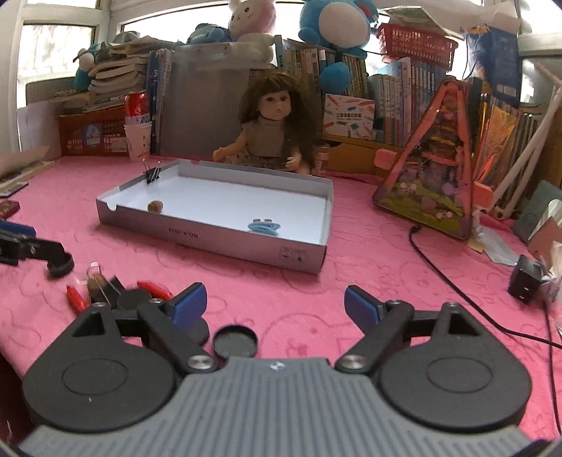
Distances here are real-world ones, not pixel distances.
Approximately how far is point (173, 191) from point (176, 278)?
0.733 ft

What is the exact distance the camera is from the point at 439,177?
0.363 meters

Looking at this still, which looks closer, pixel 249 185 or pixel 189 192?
pixel 189 192

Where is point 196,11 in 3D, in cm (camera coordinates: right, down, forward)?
(-27.9, -73.5, 65.2)

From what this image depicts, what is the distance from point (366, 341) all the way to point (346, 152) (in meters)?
0.563

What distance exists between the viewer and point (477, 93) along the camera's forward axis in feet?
1.492

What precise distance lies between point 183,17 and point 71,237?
846 mm

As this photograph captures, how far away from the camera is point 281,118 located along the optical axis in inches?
19.62

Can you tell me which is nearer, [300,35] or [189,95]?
[300,35]

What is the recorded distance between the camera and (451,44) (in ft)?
1.440

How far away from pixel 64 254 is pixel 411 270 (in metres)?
0.391

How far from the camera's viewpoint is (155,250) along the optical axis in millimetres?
269

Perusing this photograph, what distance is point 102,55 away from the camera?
22.69 inches

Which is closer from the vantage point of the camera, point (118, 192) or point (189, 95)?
point (118, 192)

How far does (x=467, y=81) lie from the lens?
0.462m

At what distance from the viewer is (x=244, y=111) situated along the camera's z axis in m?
0.514

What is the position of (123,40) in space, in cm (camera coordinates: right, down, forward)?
(-50.9, -60.5, 59.3)

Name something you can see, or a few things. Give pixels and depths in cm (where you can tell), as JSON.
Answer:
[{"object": "brown nut", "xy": [155, 206]}, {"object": "shallow grey cardboard tray", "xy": [225, 239], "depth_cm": 26.5}, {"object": "round black plastic cap", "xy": [235, 342], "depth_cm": 17.7}]
